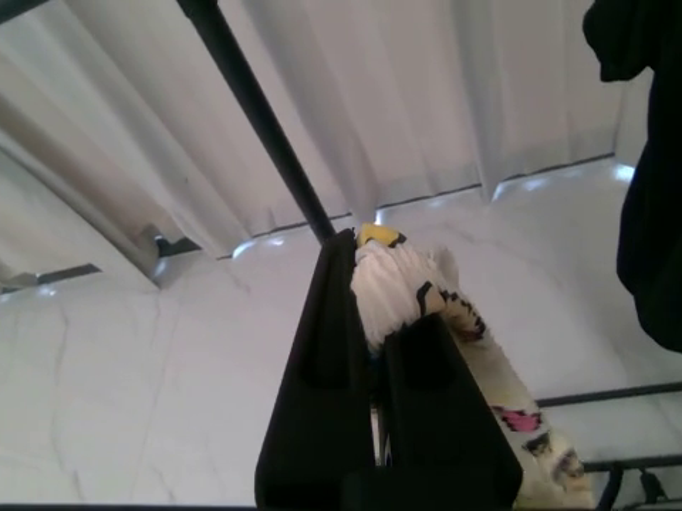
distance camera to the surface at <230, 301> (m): 1.58
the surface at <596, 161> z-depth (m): 1.40
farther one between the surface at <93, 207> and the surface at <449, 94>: surface at <93, 207>
